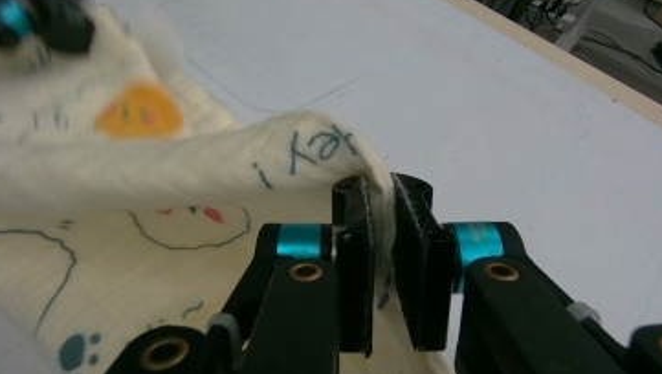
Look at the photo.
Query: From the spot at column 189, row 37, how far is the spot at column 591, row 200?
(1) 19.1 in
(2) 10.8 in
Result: (2)
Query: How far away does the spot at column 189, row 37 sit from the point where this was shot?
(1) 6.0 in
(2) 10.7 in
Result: (2)
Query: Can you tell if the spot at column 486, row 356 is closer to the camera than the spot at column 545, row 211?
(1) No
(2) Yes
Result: (2)
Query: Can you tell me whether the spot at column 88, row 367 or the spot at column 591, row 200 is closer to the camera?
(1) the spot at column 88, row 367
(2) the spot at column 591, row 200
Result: (1)
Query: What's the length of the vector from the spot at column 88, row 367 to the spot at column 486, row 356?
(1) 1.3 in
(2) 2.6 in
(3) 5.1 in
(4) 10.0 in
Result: (3)
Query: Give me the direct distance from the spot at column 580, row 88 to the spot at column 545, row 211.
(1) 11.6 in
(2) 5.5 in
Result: (2)
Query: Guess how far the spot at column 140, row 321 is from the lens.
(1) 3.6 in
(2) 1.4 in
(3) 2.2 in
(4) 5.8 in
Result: (4)
